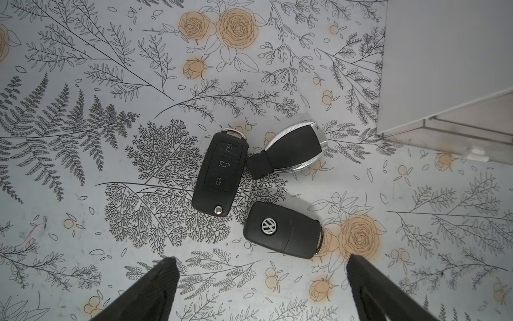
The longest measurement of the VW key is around 6.6cm.
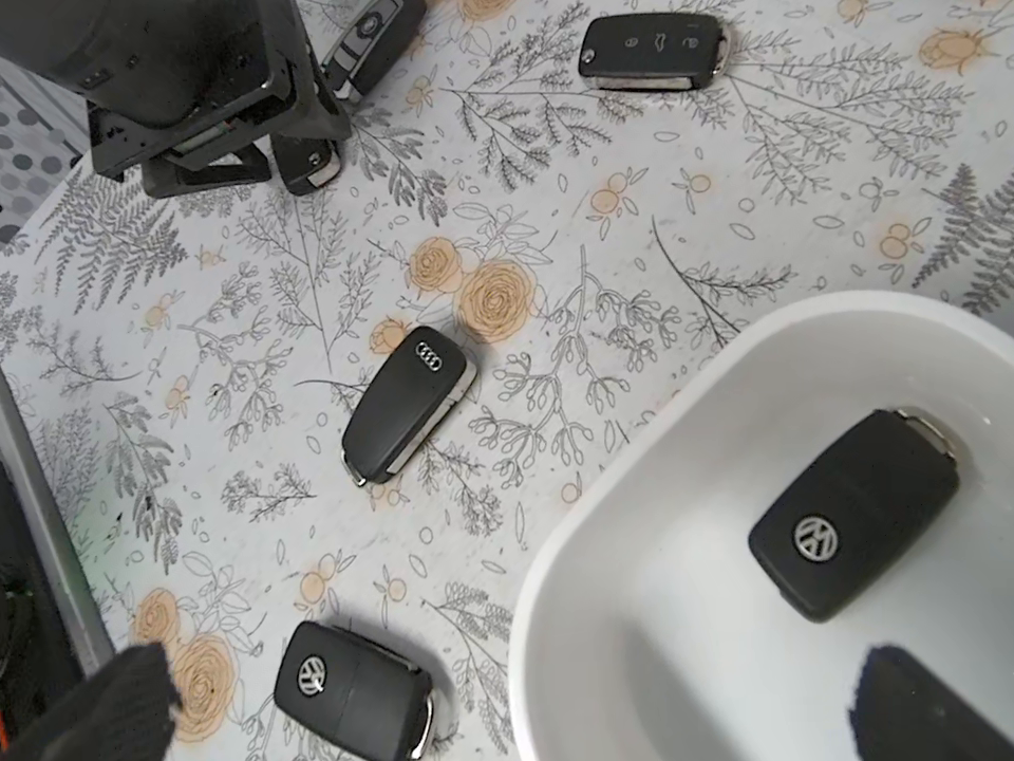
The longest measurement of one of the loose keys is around 6.6cm.
